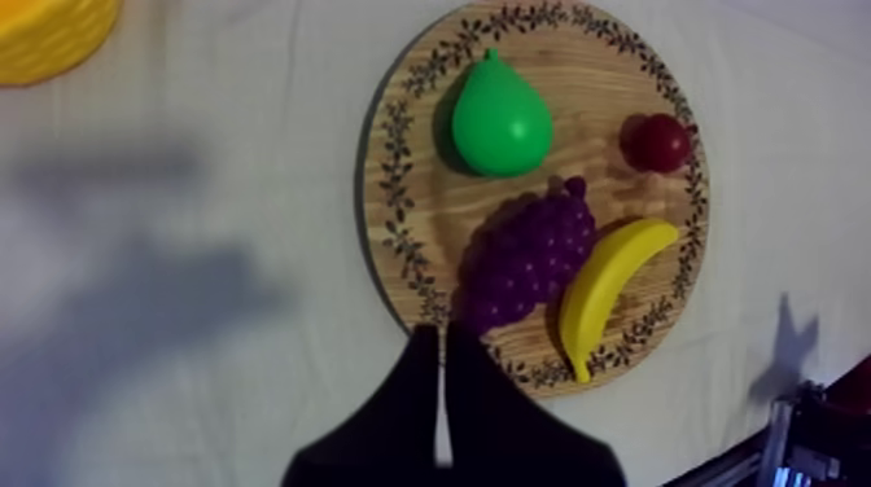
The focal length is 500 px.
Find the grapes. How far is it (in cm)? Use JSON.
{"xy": [530, 253], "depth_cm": 32.5}
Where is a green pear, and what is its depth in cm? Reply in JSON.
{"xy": [500, 121], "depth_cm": 31.7}
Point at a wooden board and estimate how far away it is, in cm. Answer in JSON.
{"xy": [402, 194], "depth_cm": 34.7}
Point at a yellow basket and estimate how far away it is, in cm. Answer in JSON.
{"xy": [46, 34], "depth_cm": 19.7}
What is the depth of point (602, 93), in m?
0.406
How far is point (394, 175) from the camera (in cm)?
34.4
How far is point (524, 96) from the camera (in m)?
0.322
